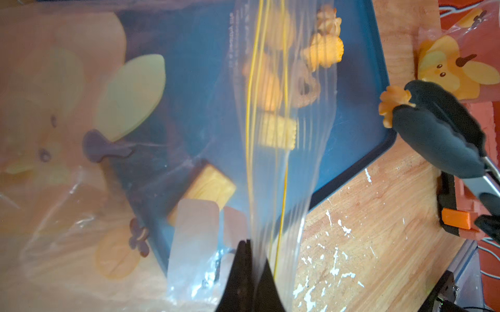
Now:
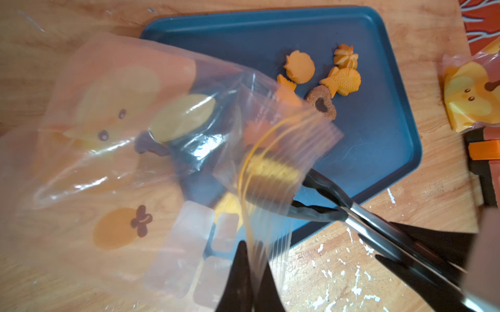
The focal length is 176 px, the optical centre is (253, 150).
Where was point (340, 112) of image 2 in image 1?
[322, 87]
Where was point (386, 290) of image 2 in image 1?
[361, 265]
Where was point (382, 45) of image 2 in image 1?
[365, 12]
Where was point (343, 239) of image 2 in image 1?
[322, 223]
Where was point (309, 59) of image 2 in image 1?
[290, 21]
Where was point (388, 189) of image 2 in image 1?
[366, 169]
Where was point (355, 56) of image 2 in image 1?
[339, 20]
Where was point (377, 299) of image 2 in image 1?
[353, 276]
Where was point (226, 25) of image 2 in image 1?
out of view
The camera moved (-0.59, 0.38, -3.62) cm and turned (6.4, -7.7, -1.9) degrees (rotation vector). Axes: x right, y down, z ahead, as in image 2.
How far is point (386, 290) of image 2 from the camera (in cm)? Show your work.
Same point in image 1: (361, 265)
Lens distortion: small, but non-square pixels can throw off triangulation
Depth ≈ 26.2 cm
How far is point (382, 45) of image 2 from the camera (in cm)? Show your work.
Same point in image 1: (365, 12)
Lens distortion: small, but non-square pixels can throw off triangulation
Depth ≈ 30.9 cm
